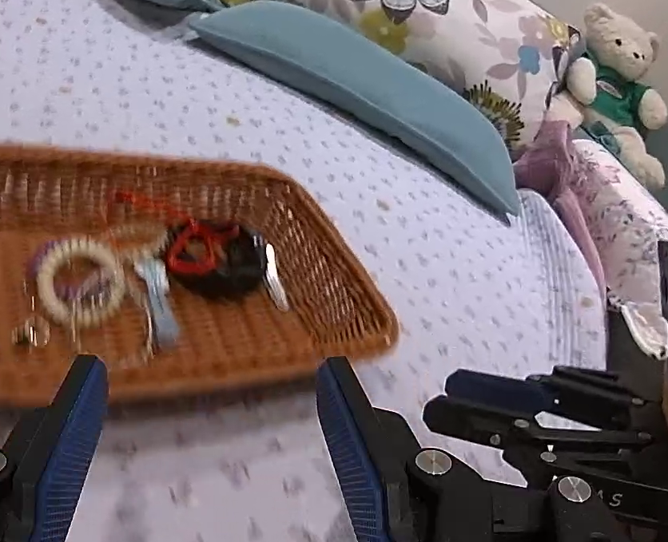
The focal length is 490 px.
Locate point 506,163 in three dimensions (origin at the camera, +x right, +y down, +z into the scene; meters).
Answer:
(0.318, -0.185, 0.842)

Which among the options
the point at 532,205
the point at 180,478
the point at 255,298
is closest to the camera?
the point at 180,478

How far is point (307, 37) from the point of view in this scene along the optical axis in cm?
77.9

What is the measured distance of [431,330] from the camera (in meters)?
0.468

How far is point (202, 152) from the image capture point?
1.775ft

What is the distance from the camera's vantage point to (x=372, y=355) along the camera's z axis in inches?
12.19

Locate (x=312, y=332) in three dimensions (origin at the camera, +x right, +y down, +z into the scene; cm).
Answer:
(-1.6, 4.6, 36.8)

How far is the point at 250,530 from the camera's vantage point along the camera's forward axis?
237 mm

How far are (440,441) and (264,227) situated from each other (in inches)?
8.95

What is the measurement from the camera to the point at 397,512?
0.077 metres

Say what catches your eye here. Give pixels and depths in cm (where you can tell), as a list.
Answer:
- red cord [196, 243]
- black band [226, 271]
- teddy bear [617, 75]: 106.7 cm
- cream coil bracelet [79, 283]
- pale blue clip [161, 306]: 29.2 cm

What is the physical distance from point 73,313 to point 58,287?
2.0cm

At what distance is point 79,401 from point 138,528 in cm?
15.5

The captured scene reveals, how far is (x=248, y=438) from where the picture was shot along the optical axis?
0.283m

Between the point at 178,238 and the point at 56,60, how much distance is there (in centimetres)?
43.0

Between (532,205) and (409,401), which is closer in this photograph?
(409,401)

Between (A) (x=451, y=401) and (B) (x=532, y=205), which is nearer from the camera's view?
(A) (x=451, y=401)

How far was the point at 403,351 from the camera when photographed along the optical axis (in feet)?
1.374
